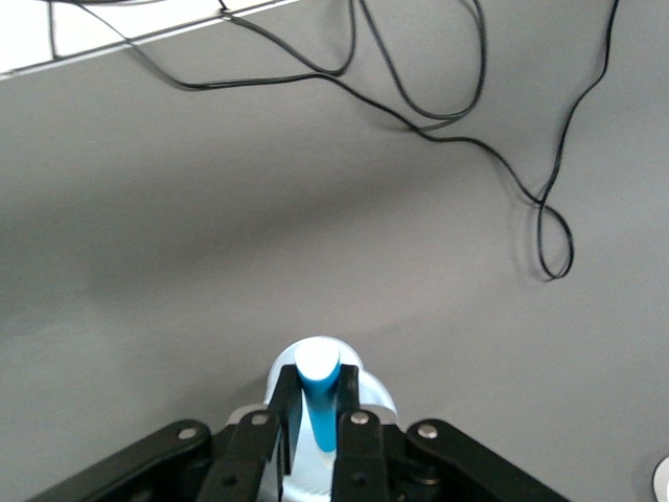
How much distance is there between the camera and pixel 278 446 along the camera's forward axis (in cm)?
11.8

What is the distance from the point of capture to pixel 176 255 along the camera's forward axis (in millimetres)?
340

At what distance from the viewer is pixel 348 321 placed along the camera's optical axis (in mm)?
361

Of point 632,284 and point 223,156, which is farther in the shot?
point 632,284

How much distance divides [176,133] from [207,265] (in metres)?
0.115

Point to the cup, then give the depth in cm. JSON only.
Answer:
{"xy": [369, 395], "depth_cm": 25.1}

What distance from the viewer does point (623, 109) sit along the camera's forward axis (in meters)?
0.407

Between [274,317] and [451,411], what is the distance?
0.186m

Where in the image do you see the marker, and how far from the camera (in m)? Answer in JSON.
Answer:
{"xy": [317, 403], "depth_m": 0.152}

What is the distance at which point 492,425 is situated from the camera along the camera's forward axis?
381 mm

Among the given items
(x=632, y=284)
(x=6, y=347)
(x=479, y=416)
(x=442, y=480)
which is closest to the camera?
(x=442, y=480)

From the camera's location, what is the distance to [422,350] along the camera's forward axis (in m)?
0.371

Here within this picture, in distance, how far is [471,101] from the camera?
1.252ft

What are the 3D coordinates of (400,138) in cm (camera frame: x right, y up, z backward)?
(5.8, 10.5, -37.1)

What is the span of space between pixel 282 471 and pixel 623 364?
41.6 cm

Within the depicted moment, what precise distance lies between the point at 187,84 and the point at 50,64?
0.354 feet

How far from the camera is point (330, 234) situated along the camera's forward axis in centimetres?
36.0

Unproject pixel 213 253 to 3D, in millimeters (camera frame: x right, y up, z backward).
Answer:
(-105, -1, -345)
